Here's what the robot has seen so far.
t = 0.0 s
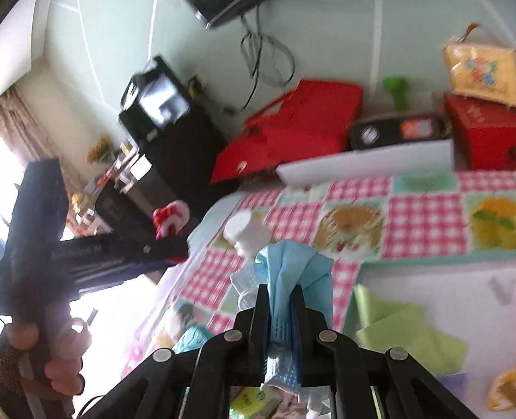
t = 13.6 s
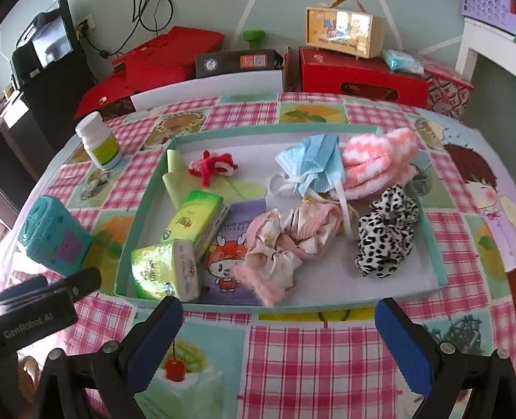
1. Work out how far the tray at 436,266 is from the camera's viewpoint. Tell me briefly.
Maybe 0.152 m.
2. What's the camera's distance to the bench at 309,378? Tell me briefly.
Looks like 0.135 m.
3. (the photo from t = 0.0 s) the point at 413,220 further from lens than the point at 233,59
no
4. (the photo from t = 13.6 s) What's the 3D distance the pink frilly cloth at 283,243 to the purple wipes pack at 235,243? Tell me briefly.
They're about 0.045 m apart.
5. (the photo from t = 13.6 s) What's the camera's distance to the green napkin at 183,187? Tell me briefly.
That's 0.250 m.
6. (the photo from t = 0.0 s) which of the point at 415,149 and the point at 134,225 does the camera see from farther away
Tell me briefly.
The point at 134,225, by depth.
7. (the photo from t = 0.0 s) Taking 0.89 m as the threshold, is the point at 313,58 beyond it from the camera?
no
